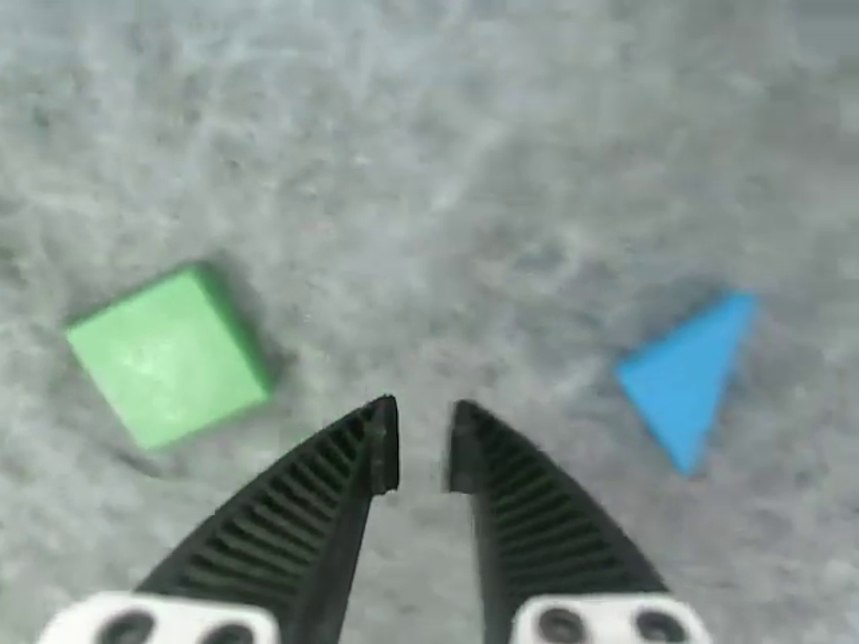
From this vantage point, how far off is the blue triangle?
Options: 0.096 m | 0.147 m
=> 0.147 m
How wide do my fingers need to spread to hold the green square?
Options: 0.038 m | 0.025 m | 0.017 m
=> 0.038 m
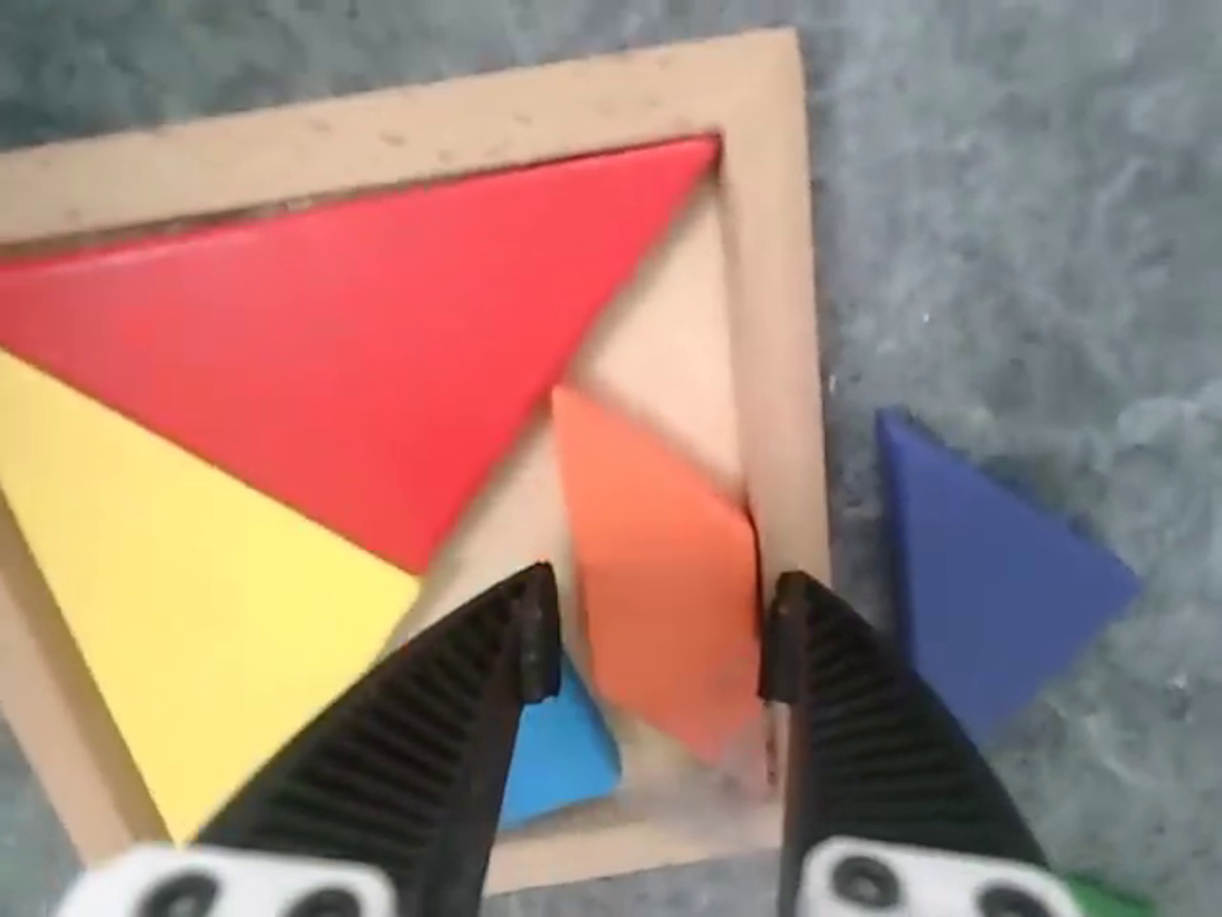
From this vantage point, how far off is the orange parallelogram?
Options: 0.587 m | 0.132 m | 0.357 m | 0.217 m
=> 0.132 m
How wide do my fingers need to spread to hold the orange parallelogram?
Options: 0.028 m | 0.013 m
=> 0.028 m
